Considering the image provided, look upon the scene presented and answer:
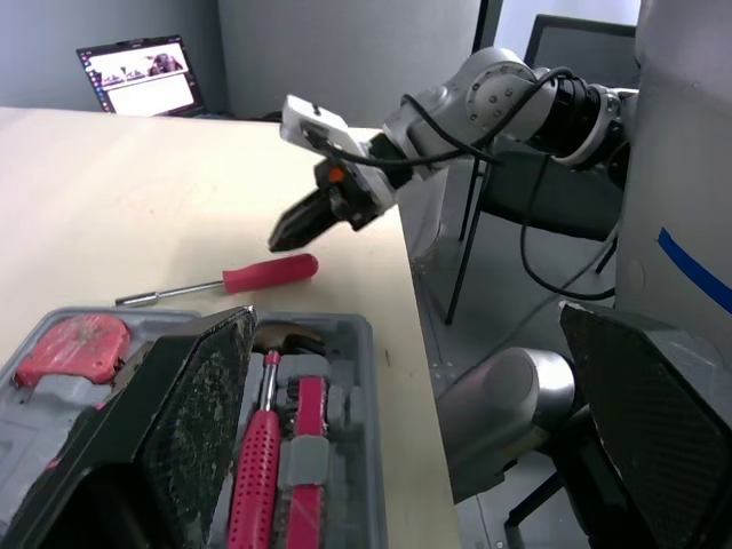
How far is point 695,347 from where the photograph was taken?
0.072 meters

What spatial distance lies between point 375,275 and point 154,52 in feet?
3.379

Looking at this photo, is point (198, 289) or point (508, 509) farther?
point (508, 509)

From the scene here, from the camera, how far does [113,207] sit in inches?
19.70

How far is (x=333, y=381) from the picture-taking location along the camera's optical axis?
307 millimetres

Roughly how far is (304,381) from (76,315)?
0.623 feet

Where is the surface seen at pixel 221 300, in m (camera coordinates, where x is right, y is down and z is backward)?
(-0.124, 0.020, -0.384)

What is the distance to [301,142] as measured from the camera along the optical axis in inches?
12.66

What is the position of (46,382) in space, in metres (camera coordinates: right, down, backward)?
(-0.208, 0.069, -0.290)

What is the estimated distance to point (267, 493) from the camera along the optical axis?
23.7cm

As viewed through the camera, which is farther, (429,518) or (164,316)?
(164,316)

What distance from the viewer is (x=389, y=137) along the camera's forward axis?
0.356 m

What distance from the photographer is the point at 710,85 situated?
19.7 cm

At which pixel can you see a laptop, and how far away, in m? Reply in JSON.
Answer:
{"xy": [142, 63], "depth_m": 1.095}

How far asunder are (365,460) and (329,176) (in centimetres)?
20.6

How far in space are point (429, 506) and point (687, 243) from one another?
7.59 inches

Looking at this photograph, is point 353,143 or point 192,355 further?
point 353,143

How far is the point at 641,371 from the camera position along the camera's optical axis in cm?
7.4
